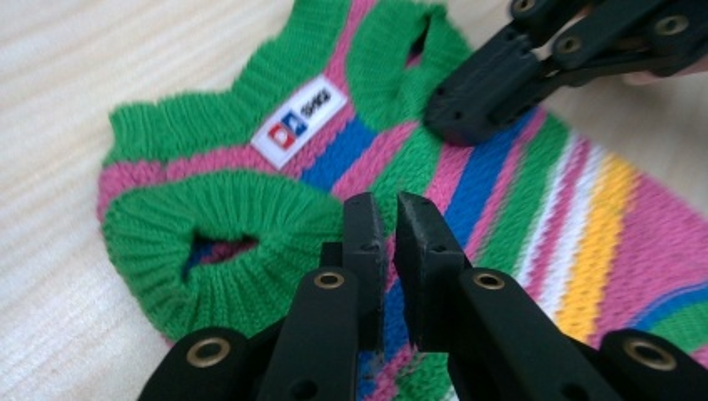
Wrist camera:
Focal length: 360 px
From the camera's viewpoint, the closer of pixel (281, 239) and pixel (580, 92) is pixel (281, 239).
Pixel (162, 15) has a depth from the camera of 15 centimetres.
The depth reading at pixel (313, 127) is 12 centimetres.
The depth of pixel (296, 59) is 13 centimetres.
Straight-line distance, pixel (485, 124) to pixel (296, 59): 7 centimetres.
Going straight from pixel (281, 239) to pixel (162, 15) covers 12 centimetres.
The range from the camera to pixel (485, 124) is 12 centimetres.
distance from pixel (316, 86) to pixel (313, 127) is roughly 2 centimetres
